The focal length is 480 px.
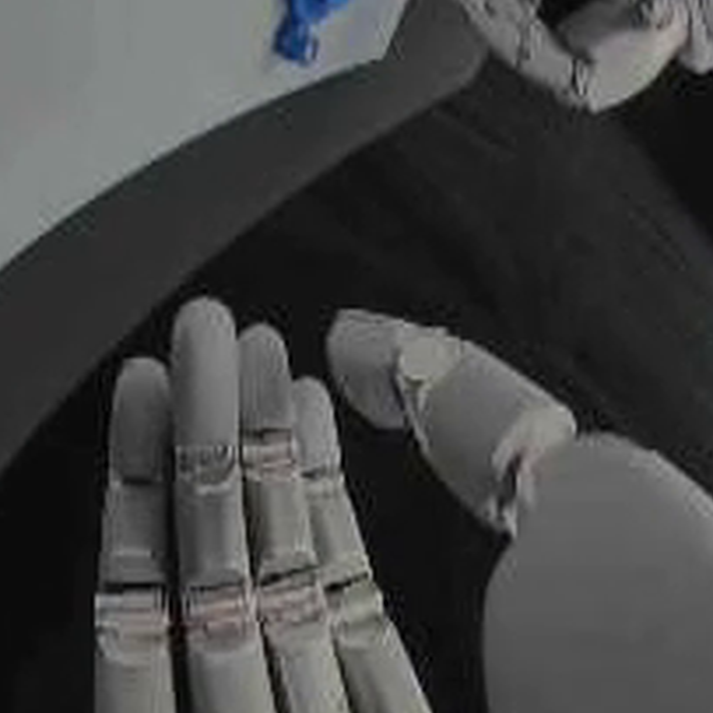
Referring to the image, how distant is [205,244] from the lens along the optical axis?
0.35 m

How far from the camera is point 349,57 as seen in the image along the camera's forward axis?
364 millimetres

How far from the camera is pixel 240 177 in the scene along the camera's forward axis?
0.34 m

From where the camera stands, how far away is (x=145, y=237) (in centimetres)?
27.4

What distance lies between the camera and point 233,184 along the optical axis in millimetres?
334

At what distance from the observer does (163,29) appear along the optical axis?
187 millimetres

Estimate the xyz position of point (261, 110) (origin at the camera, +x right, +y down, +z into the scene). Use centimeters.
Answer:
(-6.5, -13.0, 30.6)

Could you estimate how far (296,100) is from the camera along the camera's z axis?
13.39 inches

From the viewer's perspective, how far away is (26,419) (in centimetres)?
24.7

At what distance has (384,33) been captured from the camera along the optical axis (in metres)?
0.39

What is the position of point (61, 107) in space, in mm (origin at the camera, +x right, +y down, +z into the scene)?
(-114, -80, 163)
